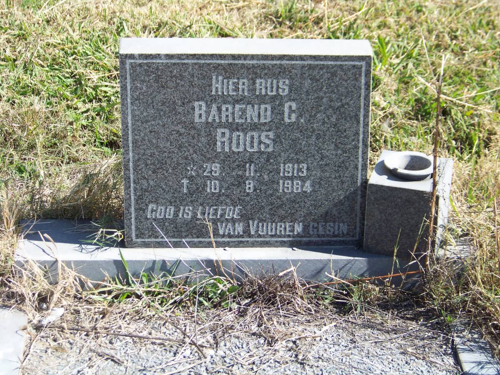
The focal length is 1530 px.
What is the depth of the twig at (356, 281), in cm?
315.0
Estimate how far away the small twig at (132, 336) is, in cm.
302.4
